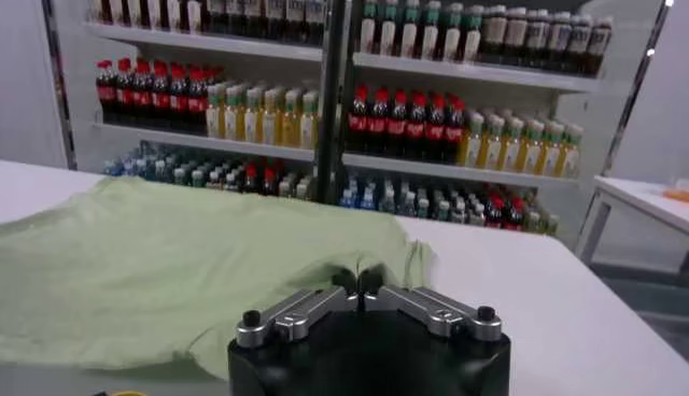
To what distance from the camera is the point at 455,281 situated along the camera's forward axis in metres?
0.460

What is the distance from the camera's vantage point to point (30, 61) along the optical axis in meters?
1.905

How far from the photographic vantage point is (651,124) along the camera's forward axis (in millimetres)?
1718

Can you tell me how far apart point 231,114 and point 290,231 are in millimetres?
954

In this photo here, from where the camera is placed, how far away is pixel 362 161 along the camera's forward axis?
1.311 meters

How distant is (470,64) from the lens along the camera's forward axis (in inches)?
49.22

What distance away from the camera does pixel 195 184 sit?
1430 mm

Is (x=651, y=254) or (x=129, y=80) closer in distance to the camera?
(x=129, y=80)

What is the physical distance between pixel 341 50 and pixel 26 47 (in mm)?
1884

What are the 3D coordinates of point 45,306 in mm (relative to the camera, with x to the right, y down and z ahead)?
(-301, 106, 348)

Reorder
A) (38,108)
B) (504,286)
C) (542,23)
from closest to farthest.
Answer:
(504,286), (542,23), (38,108)

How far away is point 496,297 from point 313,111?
1.054 metres

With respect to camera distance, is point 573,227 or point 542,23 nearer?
point 542,23

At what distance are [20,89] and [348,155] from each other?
199.6cm

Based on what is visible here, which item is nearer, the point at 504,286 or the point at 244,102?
the point at 504,286

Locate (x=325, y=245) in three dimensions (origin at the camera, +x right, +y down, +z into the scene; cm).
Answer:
(-3.3, 6.6, 50.7)

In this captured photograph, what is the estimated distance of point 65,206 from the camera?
0.522 m

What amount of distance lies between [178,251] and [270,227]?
134 mm

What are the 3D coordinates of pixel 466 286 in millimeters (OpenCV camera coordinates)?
(152, 112, 452)

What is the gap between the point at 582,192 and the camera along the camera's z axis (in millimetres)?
1268

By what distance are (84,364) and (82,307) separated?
0.087 metres

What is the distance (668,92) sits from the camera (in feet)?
5.460

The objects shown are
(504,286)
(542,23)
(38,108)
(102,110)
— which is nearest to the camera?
(504,286)
